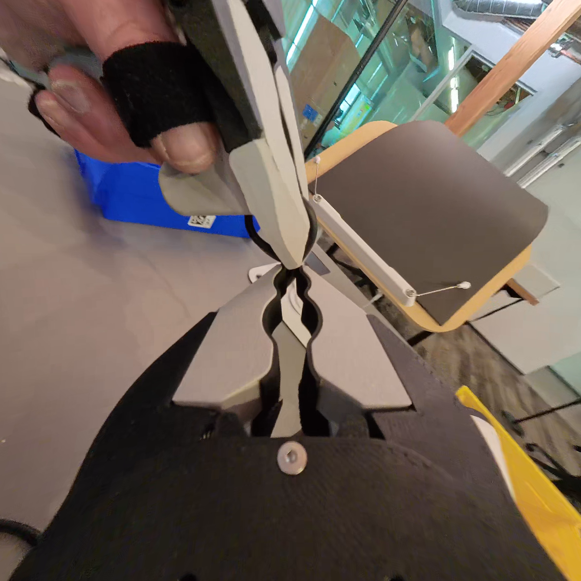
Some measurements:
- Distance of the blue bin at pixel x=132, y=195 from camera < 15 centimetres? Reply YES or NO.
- NO.
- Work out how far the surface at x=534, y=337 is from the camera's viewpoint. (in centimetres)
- 360 centimetres.
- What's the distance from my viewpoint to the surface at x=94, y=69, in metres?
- 0.10 metres.
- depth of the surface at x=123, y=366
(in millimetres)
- 239 millimetres.
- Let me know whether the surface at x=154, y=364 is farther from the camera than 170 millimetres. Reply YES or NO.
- NO.
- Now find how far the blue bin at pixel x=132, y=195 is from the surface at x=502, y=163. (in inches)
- 182 inches.
